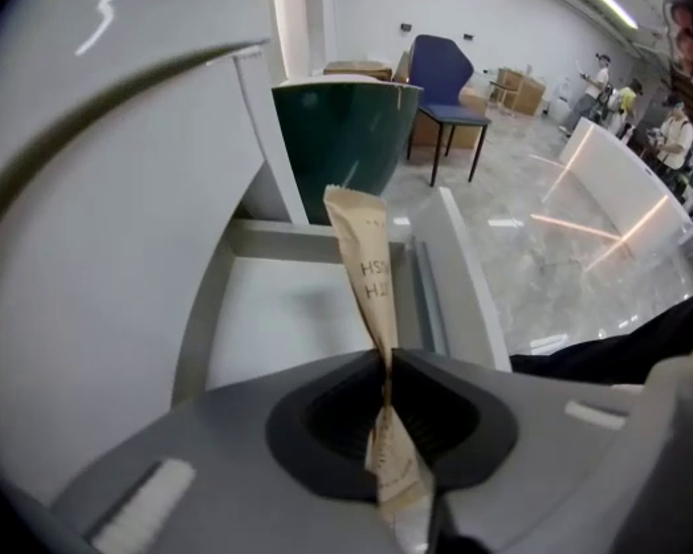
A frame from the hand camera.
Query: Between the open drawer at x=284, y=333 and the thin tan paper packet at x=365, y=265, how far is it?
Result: 145 millimeters
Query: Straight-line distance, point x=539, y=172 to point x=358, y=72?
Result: 1720 millimeters
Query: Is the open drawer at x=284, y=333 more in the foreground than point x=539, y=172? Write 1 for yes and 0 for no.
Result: 1
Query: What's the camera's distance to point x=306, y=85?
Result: 226 millimeters
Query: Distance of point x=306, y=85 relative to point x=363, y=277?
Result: 319 millimeters
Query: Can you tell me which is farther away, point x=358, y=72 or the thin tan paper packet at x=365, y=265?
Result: Point x=358, y=72
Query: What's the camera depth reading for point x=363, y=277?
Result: 110 millimeters
